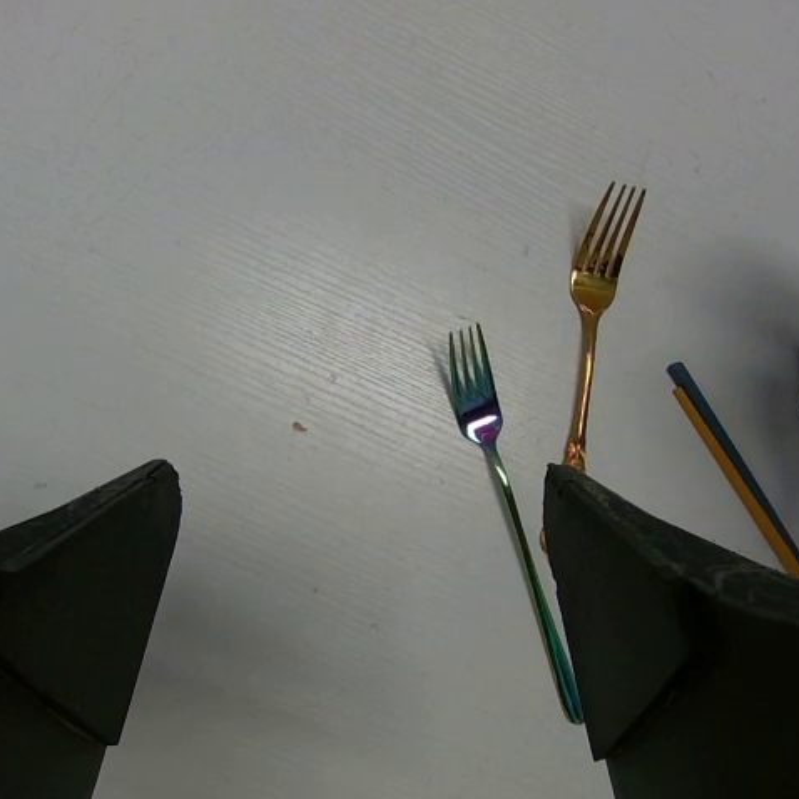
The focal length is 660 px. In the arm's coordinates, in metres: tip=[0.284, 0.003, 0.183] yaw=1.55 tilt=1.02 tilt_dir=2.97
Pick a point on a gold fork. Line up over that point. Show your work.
Gold fork: pixel (597, 264)
Spot straight below the gripper: (289, 478)
Error right in the image: about 0.163 m
Error up in the image: about 0.115 m
Image right, in the arm's axes = (cos(yaw), sin(yaw)) = (cos(1.55), sin(1.55)) = (0.021, 1.000)
Image up, in the arm's axes = (-sin(yaw), cos(yaw)) = (-1.000, 0.021)
Move = error right * image right + error up * image up = 0.163 * (0.021, 1.000) + 0.115 * (-1.000, 0.021) = (-0.112, 0.165) m
New position = tip + move = (0.284, 0.003) + (-0.112, 0.165) = (0.172, 0.168) m
Distance to move = sqrt((-0.112)^2 + 0.165^2) = 0.199 m
Lined up to begin with (within 0.02 m)? 0.199 >= 0.02, so no
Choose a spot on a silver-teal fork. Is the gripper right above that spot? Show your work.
Silver-teal fork: pixel (473, 393)
Spot straight below the gripper: (289, 478)
Error right in the image: about 0.092 m
Error up in the image: about 0.043 m
Image right, in the arm's axes = (cos(yaw), sin(yaw)) = (cos(1.55), sin(1.55)) = (0.021, 1.000)
Image up, in the arm's axes = (-sin(yaw), cos(yaw)) = (-1.000, 0.021)
Move = error right * image right + error up * image up = 0.092 * (0.021, 1.000) + 0.043 * (-1.000, 0.021) = (-0.041, 0.093) m
New position = tip + move = (0.284, 0.003) + (-0.041, 0.093) = (0.243, 0.096) m
Distance to move = sqrt((-0.041)^2 + 0.093^2) = 0.102 m
Lined up (within 0.02 m)? 0.102 >= 0.02, so no
